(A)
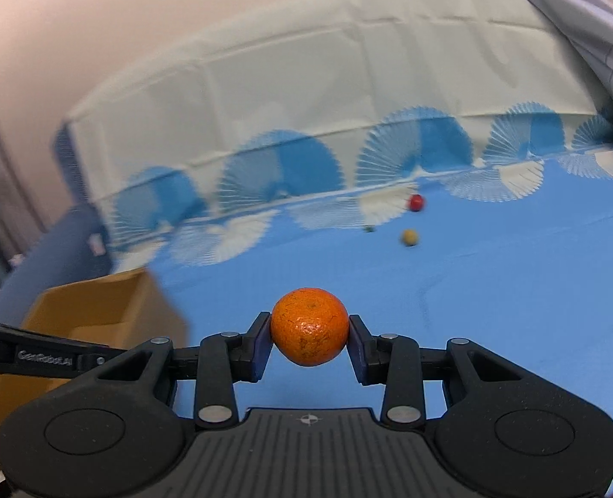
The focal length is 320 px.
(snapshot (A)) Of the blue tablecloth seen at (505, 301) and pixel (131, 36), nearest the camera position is the blue tablecloth seen at (505, 301).
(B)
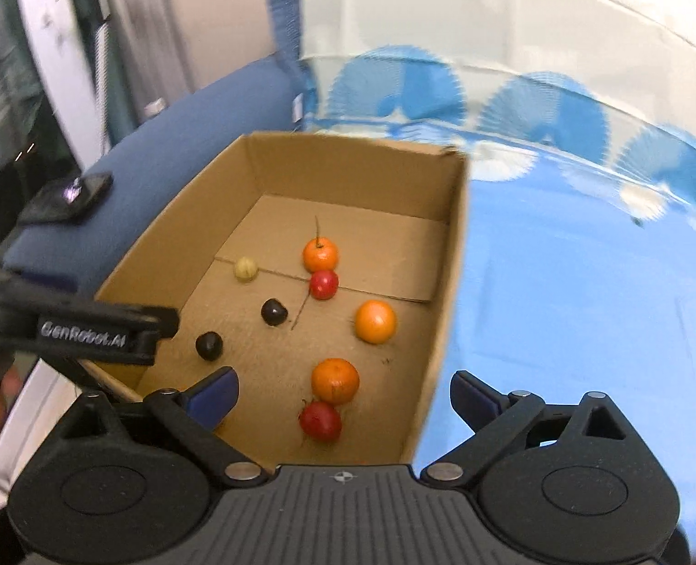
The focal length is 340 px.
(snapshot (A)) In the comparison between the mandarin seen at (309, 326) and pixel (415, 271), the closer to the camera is the mandarin seen at (309, 326).
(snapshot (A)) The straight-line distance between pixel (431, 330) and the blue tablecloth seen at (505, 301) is 0.112 meters.
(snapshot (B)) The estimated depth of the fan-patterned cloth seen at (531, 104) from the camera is 0.499 meters.
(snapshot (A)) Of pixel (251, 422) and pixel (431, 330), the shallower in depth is pixel (251, 422).
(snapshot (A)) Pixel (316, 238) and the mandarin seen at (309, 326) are 0.460 meters apart.
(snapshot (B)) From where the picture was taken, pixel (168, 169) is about 0.369 meters away.
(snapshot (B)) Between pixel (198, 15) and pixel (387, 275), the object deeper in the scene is pixel (198, 15).
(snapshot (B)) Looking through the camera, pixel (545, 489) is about 0.045 meters away.
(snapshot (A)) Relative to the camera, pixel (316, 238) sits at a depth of 0.578 meters.
